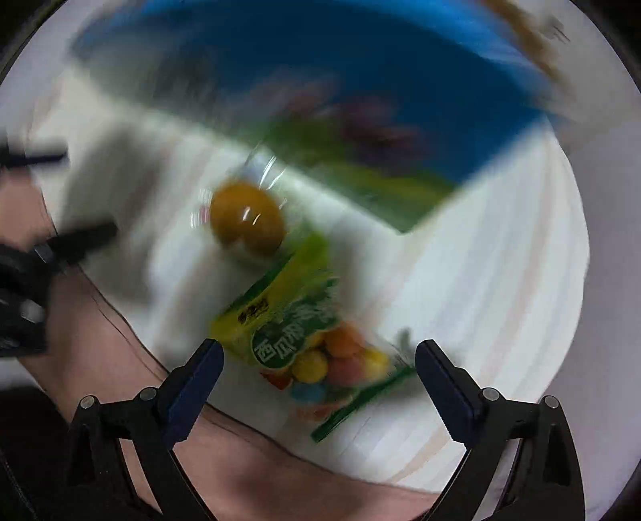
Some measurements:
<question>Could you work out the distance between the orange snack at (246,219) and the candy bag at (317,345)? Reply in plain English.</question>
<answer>The estimated distance from the candy bag at (317,345) to the orange snack at (246,219) is 0.075 metres.</answer>
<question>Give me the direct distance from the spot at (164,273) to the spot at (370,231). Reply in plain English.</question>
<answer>The 3D distance between the spot at (164,273) and the spot at (370,231) comes to 0.140 metres.</answer>
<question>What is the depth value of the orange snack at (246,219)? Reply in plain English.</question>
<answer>Judging by eye, the orange snack at (246,219) is 0.126 metres from the camera.</answer>
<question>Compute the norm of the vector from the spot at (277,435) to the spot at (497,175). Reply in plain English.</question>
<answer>A straight line from the spot at (277,435) to the spot at (497,175) would be 0.266 metres long.</answer>
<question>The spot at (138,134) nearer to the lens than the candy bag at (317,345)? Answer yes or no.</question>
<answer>No.</answer>
